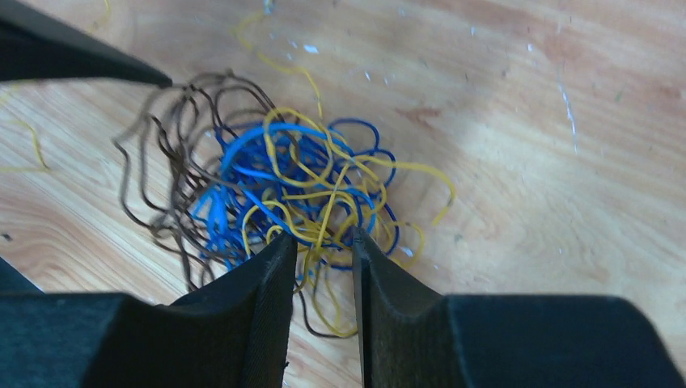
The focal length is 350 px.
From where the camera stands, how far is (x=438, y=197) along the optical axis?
175 mm

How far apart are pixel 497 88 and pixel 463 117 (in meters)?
0.022

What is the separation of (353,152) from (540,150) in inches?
3.62

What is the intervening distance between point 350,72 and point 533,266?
0.445 ft

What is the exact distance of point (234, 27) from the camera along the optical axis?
21.3cm

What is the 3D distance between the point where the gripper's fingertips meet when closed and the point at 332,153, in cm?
5.1

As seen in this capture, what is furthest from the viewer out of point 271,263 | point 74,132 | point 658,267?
point 74,132

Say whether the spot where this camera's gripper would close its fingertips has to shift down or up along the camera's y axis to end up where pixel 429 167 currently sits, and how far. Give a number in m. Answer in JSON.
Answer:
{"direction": "up", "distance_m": 0.032}

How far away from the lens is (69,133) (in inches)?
9.09

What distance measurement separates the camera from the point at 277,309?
96 mm

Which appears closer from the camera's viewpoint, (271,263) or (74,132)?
(271,263)

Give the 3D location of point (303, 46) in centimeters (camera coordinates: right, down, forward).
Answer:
(-2.1, -8.4, 20.1)

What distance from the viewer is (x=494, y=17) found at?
0.590 ft

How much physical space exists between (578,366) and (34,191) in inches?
11.93

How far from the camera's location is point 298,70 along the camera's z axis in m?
0.200

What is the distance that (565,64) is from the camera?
169 mm

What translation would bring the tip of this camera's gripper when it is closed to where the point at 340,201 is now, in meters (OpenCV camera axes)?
(0.007, -0.015, 0.030)

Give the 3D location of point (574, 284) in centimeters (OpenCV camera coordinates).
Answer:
(10.7, 4.2, 15.7)

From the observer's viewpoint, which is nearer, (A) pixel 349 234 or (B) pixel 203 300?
(B) pixel 203 300

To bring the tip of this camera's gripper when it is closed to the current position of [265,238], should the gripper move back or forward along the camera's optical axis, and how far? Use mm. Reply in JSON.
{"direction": "forward", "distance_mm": 33}

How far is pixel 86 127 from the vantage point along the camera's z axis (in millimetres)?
228

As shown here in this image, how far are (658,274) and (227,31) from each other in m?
0.257

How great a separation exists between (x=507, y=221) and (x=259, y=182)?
0.124 m

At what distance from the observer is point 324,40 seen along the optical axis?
0.653ft

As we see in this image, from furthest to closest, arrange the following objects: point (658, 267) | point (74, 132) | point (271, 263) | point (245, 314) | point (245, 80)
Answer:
point (74, 132), point (245, 80), point (658, 267), point (271, 263), point (245, 314)

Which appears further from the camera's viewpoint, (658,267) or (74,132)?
(74,132)

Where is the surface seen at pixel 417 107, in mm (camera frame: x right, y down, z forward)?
(41, -44, 183)
